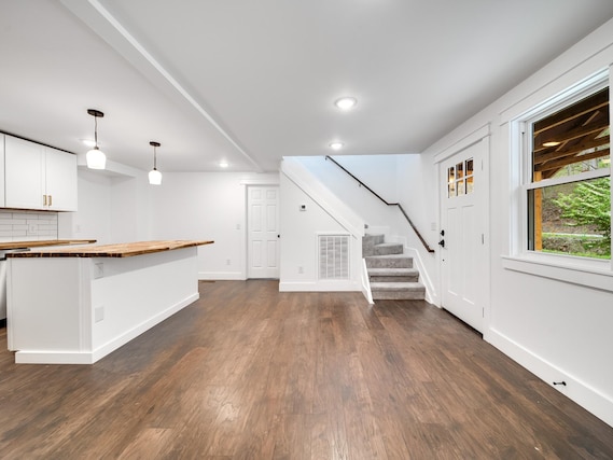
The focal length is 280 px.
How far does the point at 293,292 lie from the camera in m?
4.70

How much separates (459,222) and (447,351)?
153cm

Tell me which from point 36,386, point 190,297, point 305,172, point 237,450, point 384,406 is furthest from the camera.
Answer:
point 305,172

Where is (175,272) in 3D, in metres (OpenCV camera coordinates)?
(-1.72, 0.56, 3.76)

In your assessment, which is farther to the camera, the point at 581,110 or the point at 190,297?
the point at 190,297

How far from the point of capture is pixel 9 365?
93.8 inches

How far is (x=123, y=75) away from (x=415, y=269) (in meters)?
4.26

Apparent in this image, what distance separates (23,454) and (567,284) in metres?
3.27

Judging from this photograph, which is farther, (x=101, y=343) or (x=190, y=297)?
(x=190, y=297)

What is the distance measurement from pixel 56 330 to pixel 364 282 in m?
3.63

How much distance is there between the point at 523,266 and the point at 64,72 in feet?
12.7

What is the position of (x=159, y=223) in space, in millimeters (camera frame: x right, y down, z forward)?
(-3061, -135, 5997)

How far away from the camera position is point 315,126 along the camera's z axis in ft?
10.5

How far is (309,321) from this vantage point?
10.8 feet

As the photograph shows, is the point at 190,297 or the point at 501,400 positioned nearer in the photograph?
the point at 501,400

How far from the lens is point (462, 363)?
2220 mm

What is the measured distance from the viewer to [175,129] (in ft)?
11.2

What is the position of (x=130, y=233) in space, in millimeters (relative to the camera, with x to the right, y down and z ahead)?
(-3469, 65, 5692)

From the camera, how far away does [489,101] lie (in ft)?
8.31

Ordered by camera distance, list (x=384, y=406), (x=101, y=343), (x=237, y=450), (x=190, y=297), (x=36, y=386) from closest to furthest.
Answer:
(x=237, y=450), (x=384, y=406), (x=36, y=386), (x=101, y=343), (x=190, y=297)

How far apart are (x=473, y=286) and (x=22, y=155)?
19.3ft

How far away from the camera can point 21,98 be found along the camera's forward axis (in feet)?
8.74

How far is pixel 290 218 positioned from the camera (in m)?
4.77
